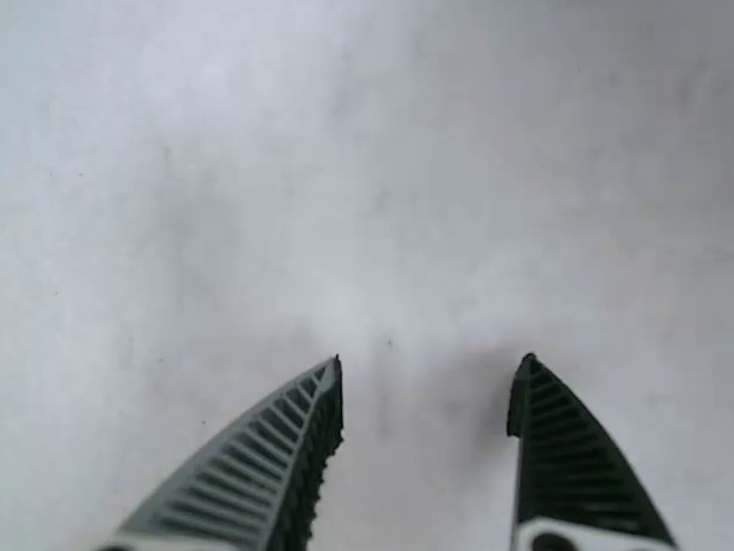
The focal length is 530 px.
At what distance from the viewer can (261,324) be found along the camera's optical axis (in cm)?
15.2

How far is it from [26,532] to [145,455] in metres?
0.054

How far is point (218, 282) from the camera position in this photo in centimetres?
15.9

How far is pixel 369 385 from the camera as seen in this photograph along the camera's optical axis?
13.9 centimetres

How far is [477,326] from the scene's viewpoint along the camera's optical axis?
13.1cm

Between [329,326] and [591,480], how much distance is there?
0.078 meters

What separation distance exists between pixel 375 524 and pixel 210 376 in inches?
2.45

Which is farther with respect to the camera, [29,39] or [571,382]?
[29,39]

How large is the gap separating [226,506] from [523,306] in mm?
80

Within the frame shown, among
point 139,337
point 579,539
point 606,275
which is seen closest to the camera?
point 579,539

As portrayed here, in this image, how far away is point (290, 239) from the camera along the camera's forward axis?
0.151m

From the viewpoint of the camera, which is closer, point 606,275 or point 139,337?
point 606,275

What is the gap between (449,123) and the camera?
0.457 feet

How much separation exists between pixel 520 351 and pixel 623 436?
28mm

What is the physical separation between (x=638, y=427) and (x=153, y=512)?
0.099 meters

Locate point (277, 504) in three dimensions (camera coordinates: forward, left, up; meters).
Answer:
(0.084, 0.014, -0.036)

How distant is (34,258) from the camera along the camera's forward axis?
18.3cm

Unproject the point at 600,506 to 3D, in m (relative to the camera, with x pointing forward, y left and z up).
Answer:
(0.080, -0.035, -0.035)

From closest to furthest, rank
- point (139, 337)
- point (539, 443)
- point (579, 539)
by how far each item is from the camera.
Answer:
1. point (579, 539)
2. point (539, 443)
3. point (139, 337)

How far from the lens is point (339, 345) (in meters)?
0.143

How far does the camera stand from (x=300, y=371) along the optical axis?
14.6cm

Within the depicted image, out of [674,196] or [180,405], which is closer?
[674,196]

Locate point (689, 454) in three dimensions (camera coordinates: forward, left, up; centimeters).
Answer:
(11.3, -6.9, -3.8)
